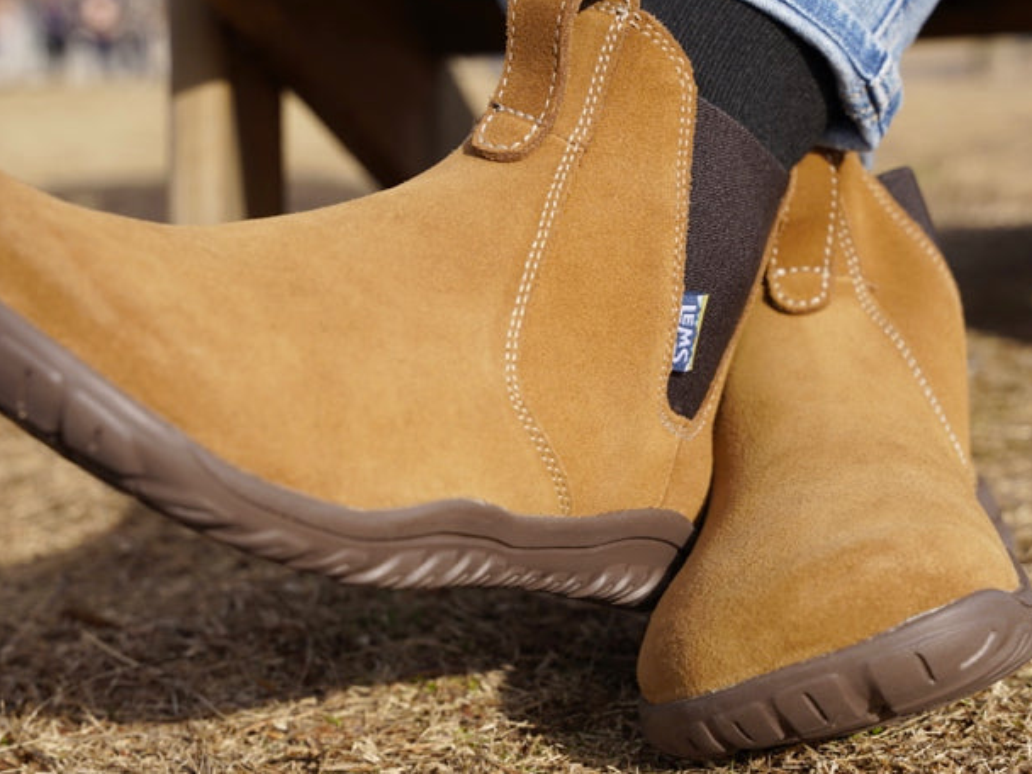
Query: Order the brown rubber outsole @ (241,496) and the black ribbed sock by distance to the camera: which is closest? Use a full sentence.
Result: Between the black ribbed sock and the brown rubber outsole @ (241,496), the nearer to the camera turns out to be the brown rubber outsole.
